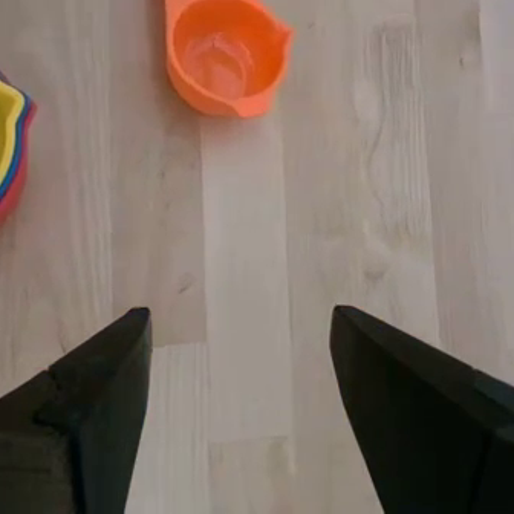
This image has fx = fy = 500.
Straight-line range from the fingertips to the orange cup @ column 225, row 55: 7.7 inches.
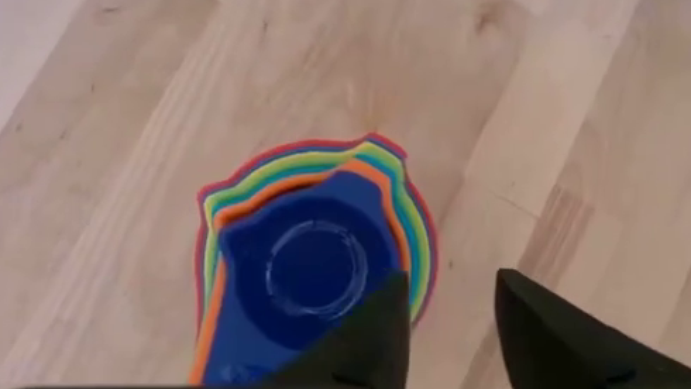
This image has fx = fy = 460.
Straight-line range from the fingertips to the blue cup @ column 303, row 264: 2.6 inches.
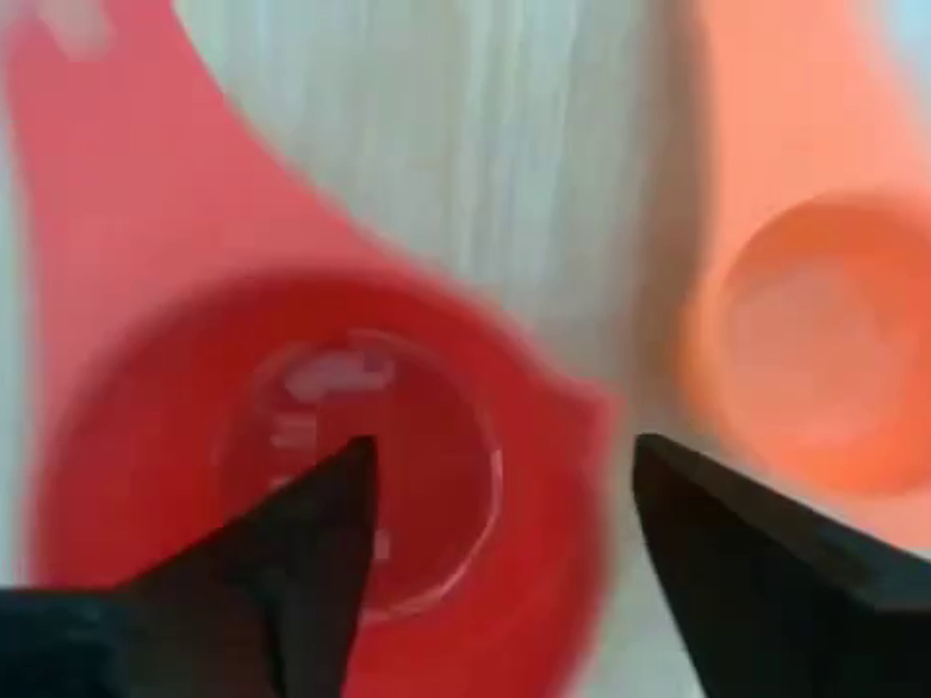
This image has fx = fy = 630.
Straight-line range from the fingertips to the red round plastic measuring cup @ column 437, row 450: 1.5 inches.
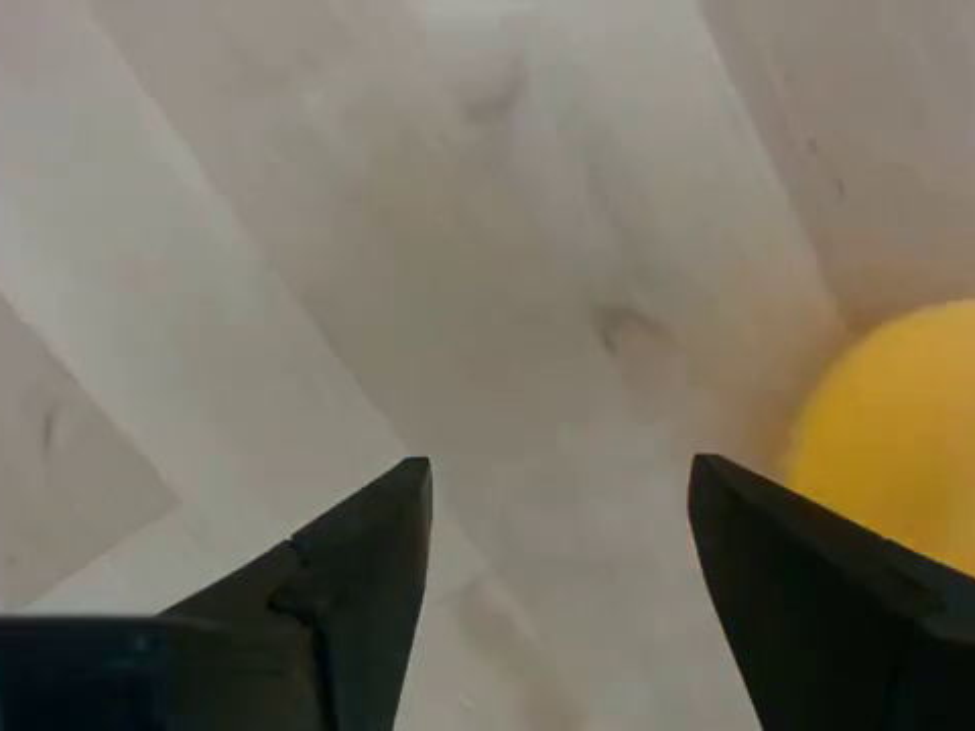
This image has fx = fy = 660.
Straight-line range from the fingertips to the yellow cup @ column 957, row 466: 2.7 inches.
